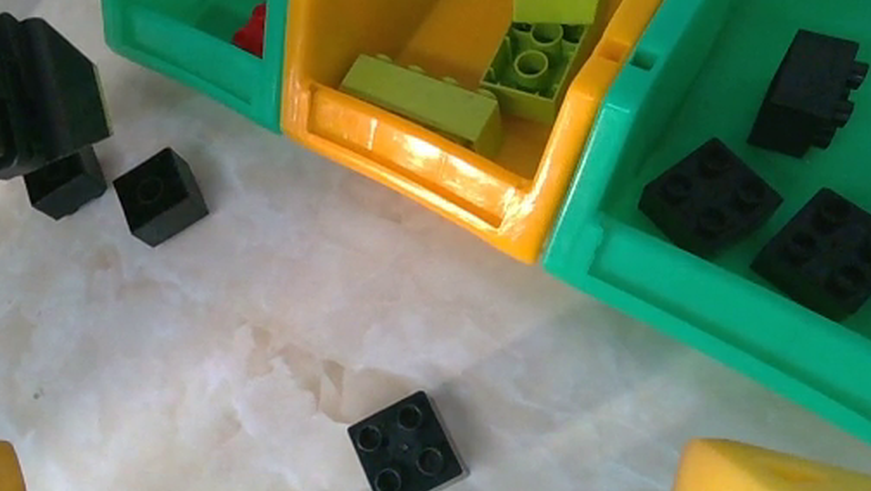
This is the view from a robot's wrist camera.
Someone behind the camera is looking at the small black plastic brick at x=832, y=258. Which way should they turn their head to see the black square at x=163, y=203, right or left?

Left.

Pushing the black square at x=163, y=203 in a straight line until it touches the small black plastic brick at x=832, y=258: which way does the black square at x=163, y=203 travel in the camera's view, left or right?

Right.

